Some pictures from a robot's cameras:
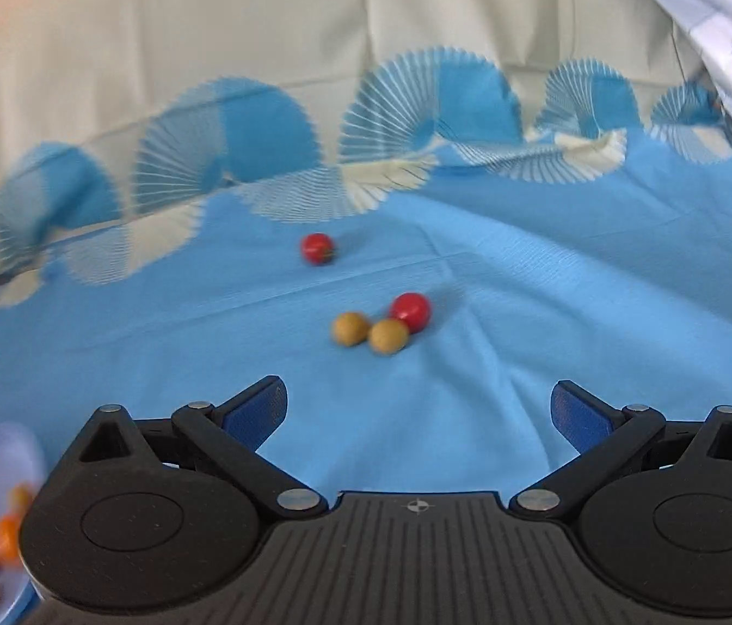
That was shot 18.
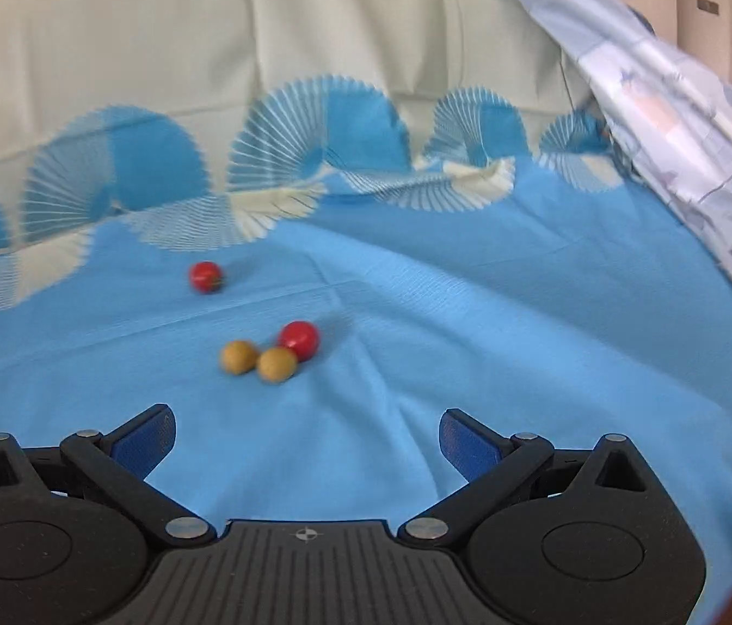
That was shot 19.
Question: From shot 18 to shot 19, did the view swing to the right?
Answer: Yes

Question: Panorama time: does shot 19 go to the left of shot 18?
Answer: No

